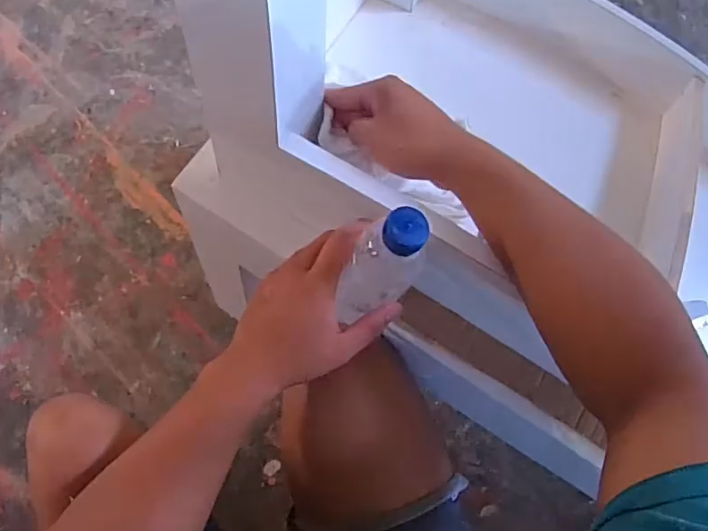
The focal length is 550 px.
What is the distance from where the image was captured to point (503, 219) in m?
0.411

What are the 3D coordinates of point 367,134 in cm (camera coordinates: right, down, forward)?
(1.3, -10.6, 44.6)

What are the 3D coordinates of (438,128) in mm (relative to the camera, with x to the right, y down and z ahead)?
(70, -104, 424)

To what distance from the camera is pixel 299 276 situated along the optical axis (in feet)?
1.409

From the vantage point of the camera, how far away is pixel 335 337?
1.444 ft

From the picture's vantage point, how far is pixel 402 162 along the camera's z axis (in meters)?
0.432

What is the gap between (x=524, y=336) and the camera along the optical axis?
50.6 cm

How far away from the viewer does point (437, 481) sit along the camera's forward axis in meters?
0.498

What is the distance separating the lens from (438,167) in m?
0.429

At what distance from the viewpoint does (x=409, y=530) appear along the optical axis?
49.4 cm

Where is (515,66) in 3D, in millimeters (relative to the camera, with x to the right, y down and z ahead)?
(215, -232, 638)

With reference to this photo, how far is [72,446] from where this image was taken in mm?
416
